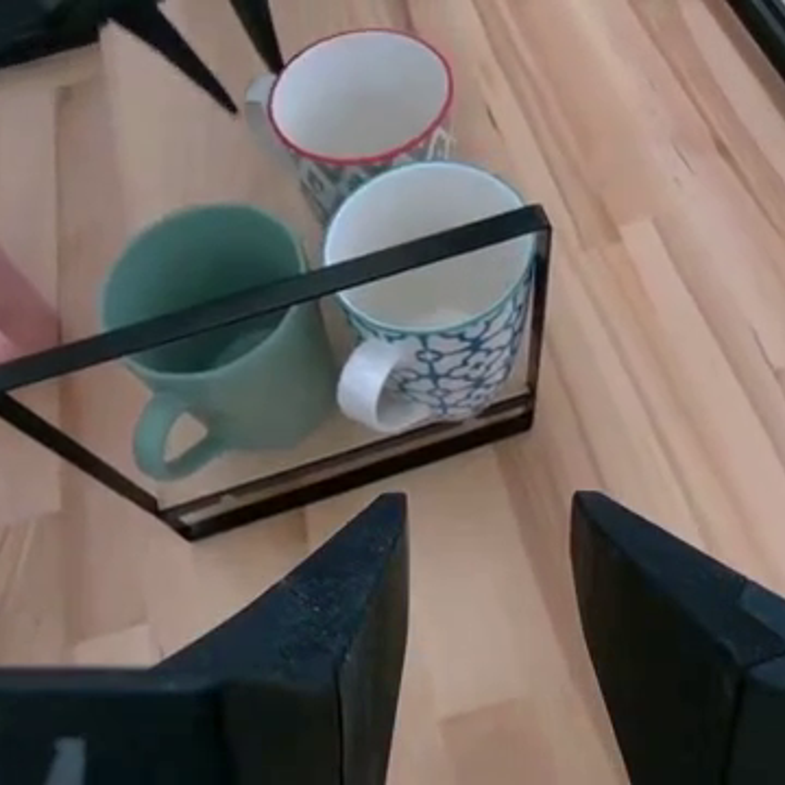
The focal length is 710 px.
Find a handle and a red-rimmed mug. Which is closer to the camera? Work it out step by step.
Handle: pixel (389, 415), depth ≈ 29.2 cm
Red-rimmed mug: pixel (352, 112), depth ≈ 35.8 cm
Comparison: 29.2 < 35.8
Closer: handle
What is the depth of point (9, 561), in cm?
39.7
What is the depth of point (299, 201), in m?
0.481
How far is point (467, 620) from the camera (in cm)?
35.9
